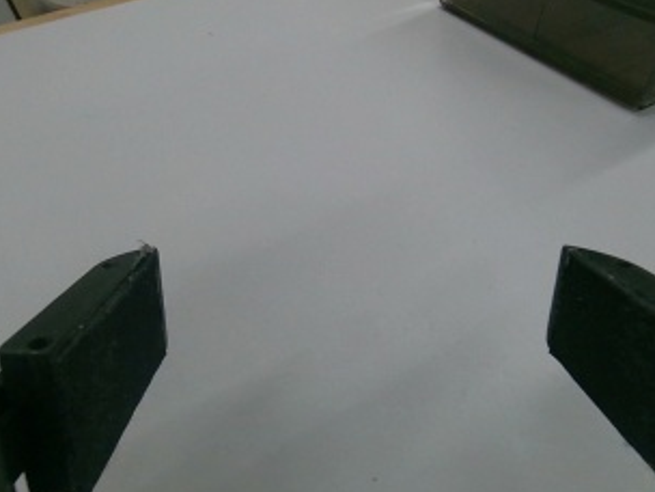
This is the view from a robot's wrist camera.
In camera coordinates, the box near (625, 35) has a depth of 19.4 centimetres.
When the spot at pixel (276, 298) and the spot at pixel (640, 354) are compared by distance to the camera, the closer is the spot at pixel (640, 354).
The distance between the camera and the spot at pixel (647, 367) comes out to 7.5 centimetres.
